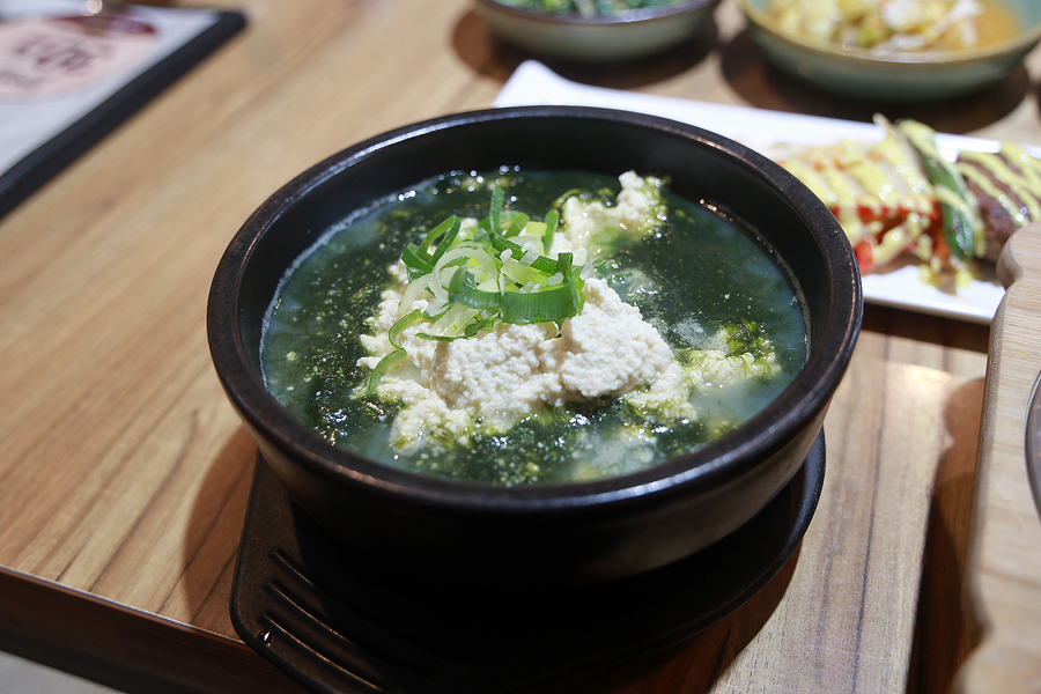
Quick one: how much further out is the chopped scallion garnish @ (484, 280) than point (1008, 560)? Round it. Approximately 3 in.
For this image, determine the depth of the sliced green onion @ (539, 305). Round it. Roughly 10 in from the viewpoint.
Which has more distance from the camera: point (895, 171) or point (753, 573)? Point (895, 171) is the farther one.
